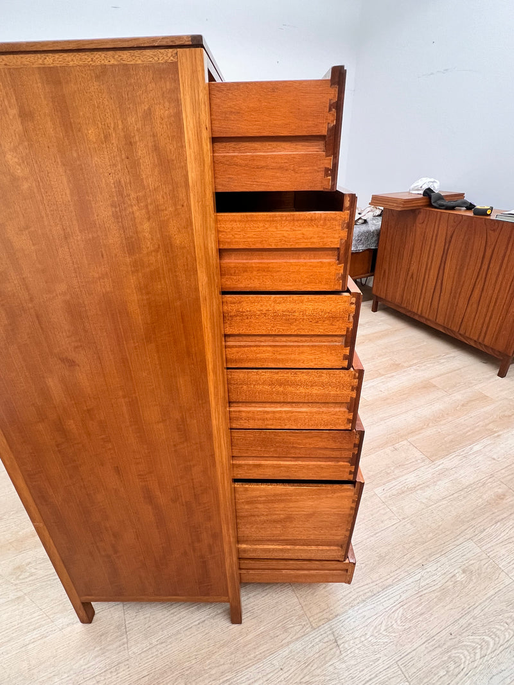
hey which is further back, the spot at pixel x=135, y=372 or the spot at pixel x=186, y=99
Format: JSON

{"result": "spot at pixel x=135, y=372"}

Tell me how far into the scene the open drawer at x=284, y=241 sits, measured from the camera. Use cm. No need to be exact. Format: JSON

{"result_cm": 87}

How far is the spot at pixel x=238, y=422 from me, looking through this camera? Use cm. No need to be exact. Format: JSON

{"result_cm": 108}

